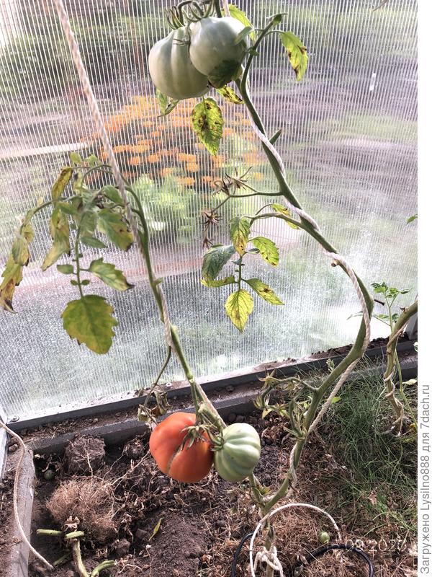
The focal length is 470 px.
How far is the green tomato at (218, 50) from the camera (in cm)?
61.0
